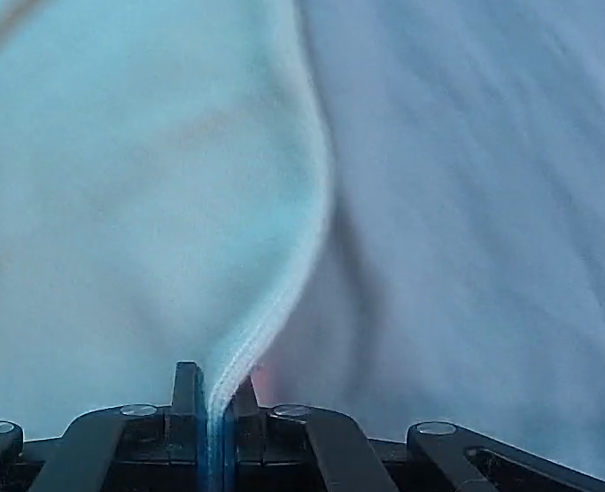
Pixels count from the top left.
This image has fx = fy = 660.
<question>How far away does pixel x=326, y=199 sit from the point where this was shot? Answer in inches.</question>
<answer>7.1 inches.</answer>
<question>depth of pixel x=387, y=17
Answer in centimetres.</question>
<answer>20.1 centimetres.</answer>
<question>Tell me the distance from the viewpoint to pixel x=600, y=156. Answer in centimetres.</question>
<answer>14.2 centimetres.</answer>
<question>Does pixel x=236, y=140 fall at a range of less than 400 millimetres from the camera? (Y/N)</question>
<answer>Y.</answer>
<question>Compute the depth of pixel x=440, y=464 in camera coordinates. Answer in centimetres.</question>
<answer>8.1 centimetres.</answer>
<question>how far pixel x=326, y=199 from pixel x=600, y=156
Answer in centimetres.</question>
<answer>7.5 centimetres.</answer>
